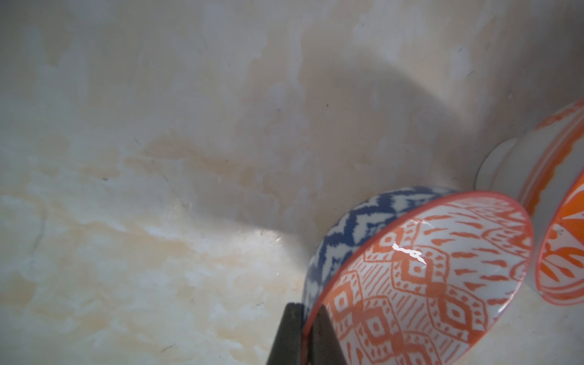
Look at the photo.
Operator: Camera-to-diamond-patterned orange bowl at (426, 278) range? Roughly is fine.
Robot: 13 centimetres
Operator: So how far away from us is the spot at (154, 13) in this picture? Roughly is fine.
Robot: 8 centimetres
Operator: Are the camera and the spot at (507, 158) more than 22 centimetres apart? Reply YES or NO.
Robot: NO
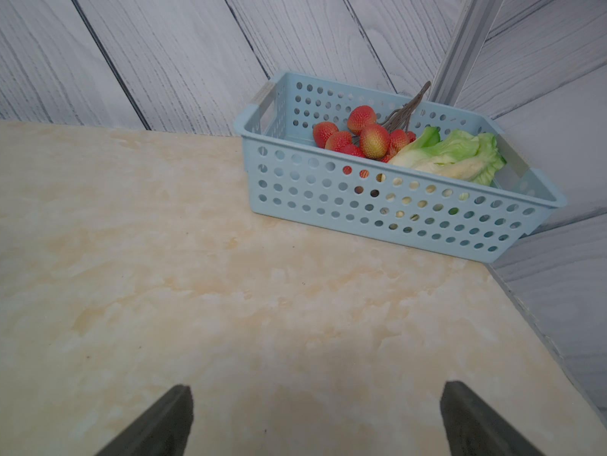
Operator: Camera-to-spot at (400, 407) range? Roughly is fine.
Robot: 16 centimetres
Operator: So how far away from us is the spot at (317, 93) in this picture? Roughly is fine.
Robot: 35 centimetres
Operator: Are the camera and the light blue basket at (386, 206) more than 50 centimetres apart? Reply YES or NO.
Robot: NO
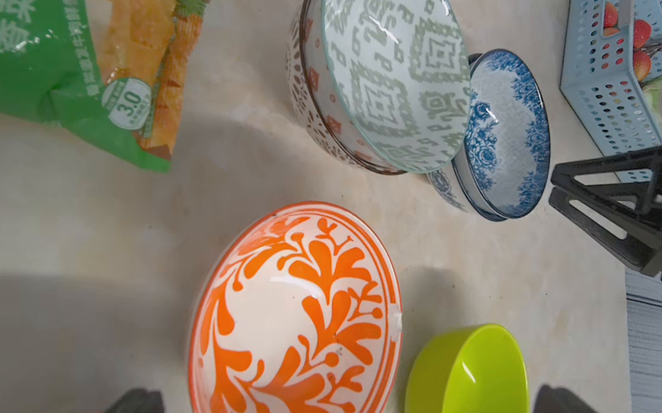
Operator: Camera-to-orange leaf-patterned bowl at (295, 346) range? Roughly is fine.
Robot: 23 centimetres
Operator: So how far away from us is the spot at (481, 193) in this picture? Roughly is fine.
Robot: 26 centimetres
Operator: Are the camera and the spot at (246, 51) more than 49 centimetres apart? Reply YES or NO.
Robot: NO
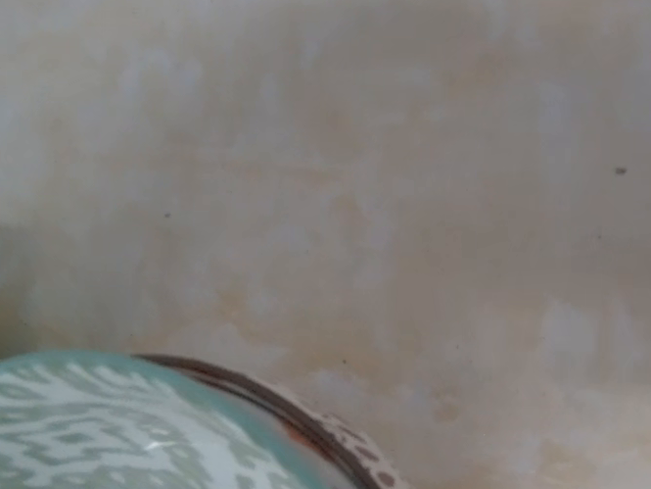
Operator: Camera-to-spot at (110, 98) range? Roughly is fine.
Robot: 20 centimetres
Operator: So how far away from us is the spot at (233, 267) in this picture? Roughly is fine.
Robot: 18 centimetres
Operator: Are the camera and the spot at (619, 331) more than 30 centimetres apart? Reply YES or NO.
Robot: NO
